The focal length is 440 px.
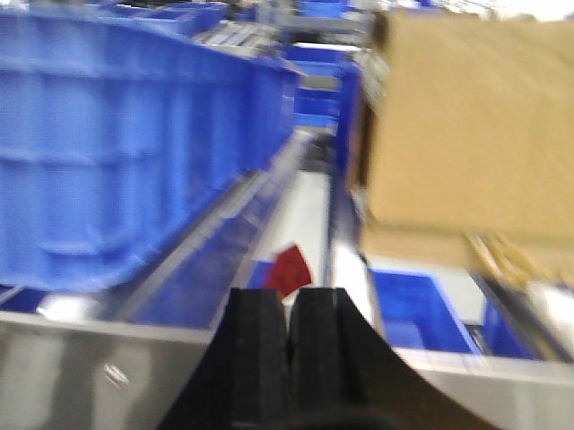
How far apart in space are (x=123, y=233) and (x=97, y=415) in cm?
11.8

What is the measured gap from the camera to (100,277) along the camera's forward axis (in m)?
0.273

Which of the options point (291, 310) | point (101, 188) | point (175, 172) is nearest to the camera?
point (291, 310)

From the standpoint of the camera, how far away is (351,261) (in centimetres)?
36.3

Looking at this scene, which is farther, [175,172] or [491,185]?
[175,172]

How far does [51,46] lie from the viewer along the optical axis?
225 mm

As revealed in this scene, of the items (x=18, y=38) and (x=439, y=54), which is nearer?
(x=18, y=38)

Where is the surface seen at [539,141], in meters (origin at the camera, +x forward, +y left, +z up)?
(0.295, -0.166, 0.039)

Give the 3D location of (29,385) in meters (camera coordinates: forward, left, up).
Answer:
(0.197, 0.112, -0.081)

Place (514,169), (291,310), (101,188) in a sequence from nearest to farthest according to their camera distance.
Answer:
(291,310) → (101,188) → (514,169)

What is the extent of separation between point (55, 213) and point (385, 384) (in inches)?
8.93

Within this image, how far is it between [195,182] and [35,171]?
200 millimetres

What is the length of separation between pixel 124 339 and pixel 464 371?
0.158 metres

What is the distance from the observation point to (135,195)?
0.303m

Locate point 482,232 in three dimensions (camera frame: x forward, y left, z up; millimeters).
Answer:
(335, -147, -23)

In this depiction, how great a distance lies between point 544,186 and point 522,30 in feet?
0.345

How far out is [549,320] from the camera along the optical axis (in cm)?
30.7

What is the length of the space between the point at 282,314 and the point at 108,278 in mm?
209

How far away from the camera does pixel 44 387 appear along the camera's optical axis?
197 millimetres

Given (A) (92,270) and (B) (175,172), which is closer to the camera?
(A) (92,270)

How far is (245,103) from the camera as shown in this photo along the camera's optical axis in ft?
2.089

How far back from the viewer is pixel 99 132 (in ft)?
0.839

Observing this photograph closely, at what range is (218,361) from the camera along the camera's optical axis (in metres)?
0.087
